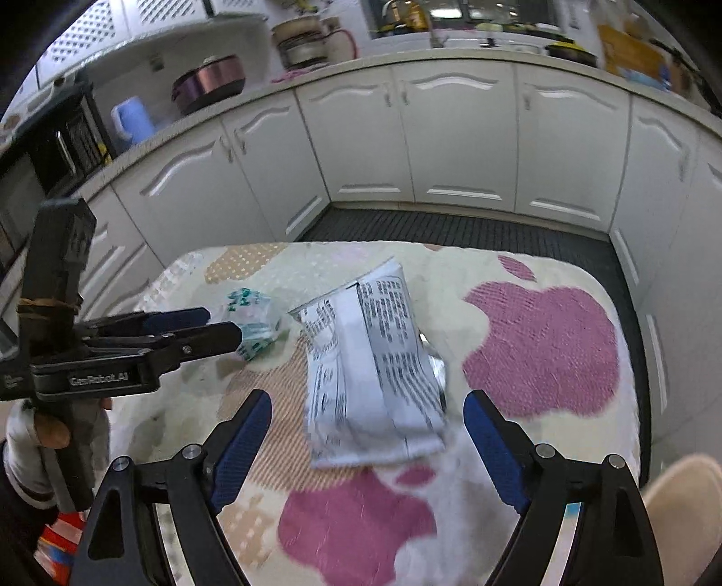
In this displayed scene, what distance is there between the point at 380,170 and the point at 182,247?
892 millimetres

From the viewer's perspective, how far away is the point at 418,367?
0.507 feet

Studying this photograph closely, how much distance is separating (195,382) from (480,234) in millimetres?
1124

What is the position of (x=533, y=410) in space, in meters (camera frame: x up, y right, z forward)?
(-0.053, 0.099, 0.134)

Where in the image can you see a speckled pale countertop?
(316, 76)

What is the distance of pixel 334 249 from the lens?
0.890 feet

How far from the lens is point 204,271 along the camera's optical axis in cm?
32.1

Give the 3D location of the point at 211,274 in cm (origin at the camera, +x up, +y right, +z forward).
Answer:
(5.7, -19.0, 31.0)

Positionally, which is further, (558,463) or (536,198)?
(536,198)

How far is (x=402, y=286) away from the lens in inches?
7.13

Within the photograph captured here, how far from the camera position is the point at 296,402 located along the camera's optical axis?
0.570 feet

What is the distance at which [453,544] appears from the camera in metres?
0.100

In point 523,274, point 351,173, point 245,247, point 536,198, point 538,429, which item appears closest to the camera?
point 538,429

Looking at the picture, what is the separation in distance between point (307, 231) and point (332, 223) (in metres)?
0.132

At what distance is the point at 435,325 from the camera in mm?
190

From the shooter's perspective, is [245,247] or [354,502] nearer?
[354,502]

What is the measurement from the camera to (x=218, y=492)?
6.0cm

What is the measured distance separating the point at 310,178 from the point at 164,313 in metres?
1.213
